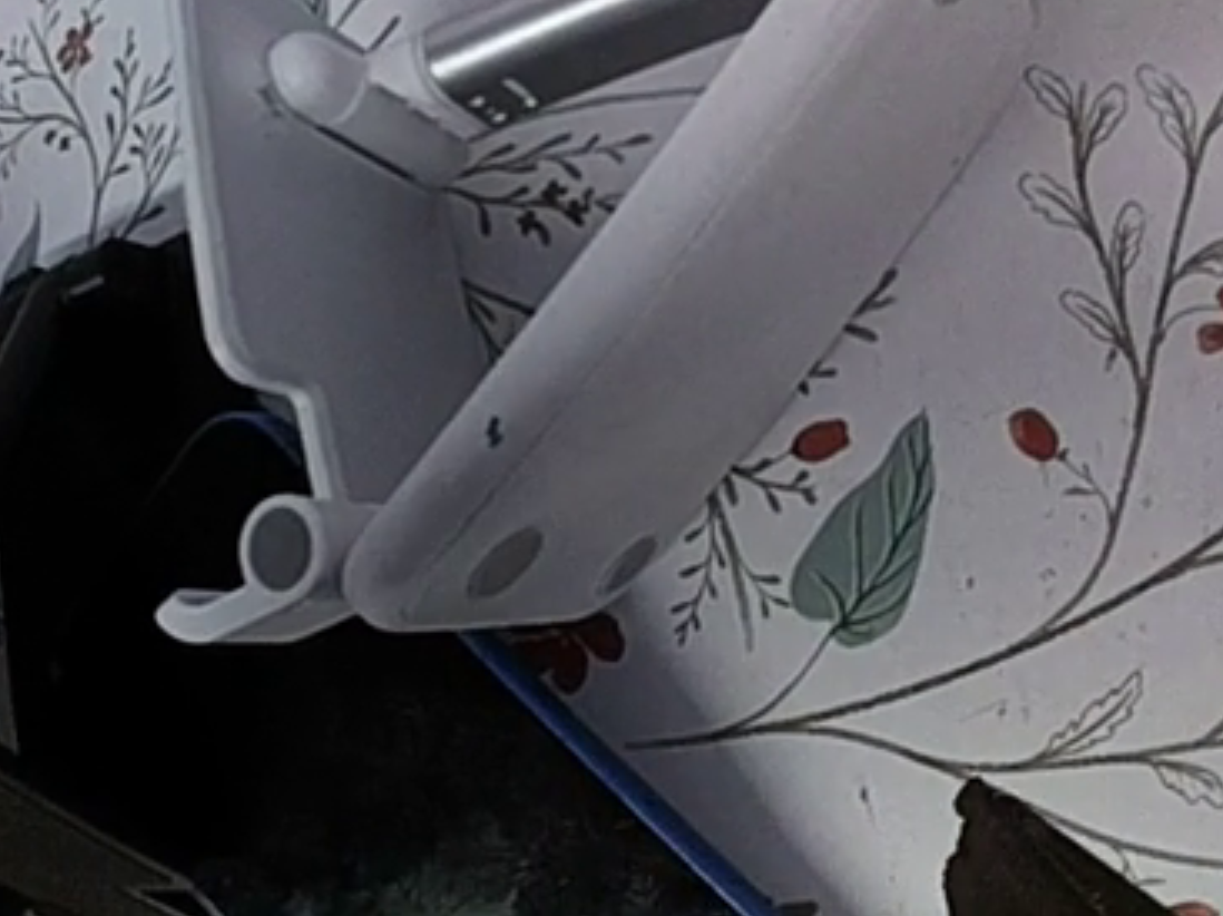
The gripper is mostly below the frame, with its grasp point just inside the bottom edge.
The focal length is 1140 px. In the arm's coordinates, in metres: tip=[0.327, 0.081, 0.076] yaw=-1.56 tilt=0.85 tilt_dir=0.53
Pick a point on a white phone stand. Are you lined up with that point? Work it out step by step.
White phone stand: at (492, 496)
Where the gripper would land if it went straight down: (709, 777)
Error right in the image: about -0.001 m
Error up in the image: about 0.038 m
Image right, in the arm's axes = (cos(yaw), sin(yaw)) = (cos(-1.56), sin(-1.56)) = (0.011, -1.000)
Image up, in the arm's axes = (-sin(yaw), cos(yaw)) = (1.000, 0.011)
Move = error right * image right + error up * image up = -0.001 * (0.011, -1.000) + 0.038 * (1.000, 0.011) = (0.038, 0.001) m
Goal = tip + move = (0.327, 0.081) + (0.038, 0.001) = (0.365, 0.082) m
Distance to move = sqrt(0.038^2 + 0.001^2) = 0.038 m
Lined up (within 0.02 m)? 0.038 >= 0.02, so no
